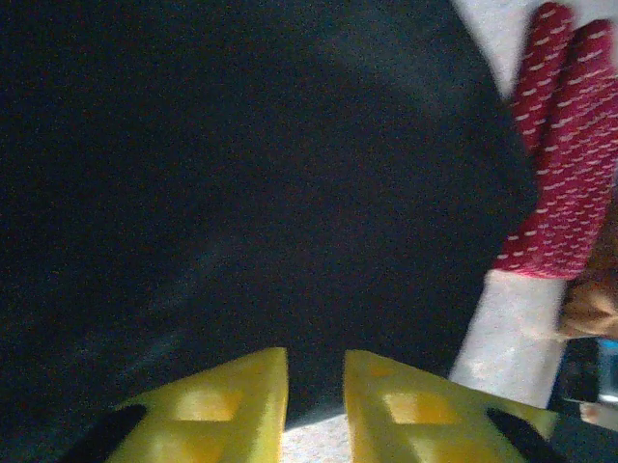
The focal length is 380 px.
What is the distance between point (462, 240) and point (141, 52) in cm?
21.0

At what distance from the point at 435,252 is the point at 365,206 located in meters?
0.071

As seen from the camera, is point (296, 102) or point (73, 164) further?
point (296, 102)

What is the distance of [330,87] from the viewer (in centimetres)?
16.0

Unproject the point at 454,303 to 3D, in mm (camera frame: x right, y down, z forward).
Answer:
(99, 49, 255)

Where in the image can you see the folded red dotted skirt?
(570, 165)

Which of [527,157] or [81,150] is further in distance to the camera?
[527,157]

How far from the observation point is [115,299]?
12.5 cm

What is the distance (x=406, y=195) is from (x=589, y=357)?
6.68 inches

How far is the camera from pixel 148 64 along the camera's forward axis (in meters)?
0.114

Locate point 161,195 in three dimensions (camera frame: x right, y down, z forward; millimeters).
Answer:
(-49, -12, 126)

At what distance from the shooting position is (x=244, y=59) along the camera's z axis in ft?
0.438

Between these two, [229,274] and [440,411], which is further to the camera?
[229,274]

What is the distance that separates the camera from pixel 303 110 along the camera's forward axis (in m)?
0.154

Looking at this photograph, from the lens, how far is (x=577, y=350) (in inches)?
10.06

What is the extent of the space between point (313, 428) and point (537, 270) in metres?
0.230

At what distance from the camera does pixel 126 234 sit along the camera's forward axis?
122 mm

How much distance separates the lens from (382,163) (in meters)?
0.192
